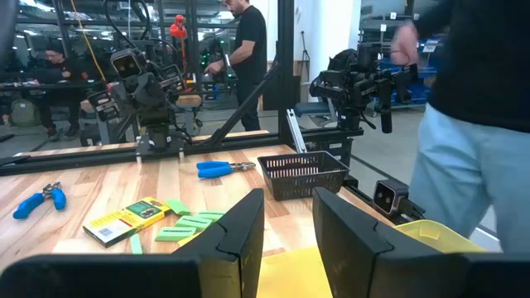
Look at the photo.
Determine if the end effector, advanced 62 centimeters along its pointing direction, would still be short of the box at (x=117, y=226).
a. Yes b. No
b
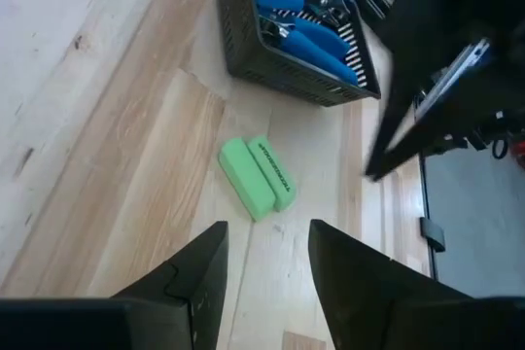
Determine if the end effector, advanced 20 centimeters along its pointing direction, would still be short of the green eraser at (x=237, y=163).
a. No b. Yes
a
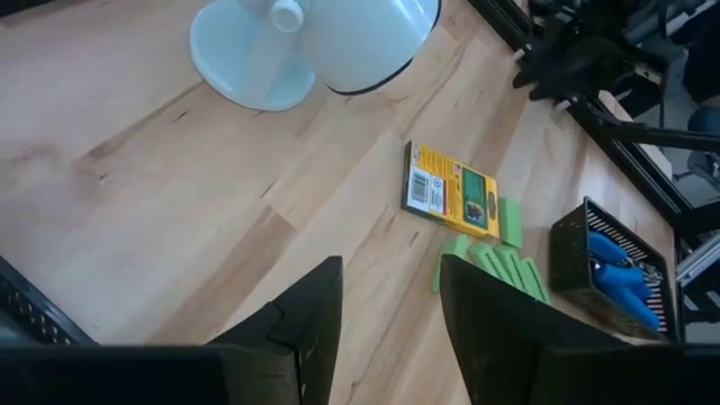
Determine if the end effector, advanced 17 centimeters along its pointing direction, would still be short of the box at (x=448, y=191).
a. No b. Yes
b
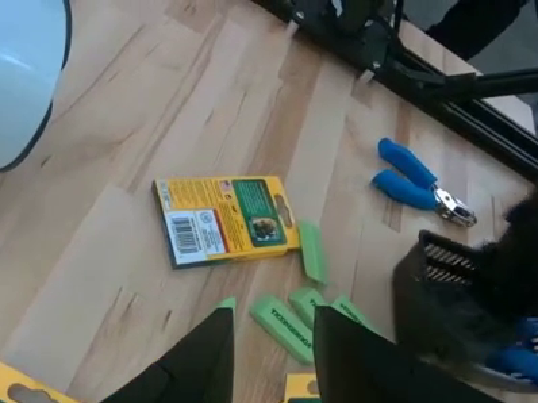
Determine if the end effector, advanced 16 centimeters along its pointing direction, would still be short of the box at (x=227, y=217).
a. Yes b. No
a
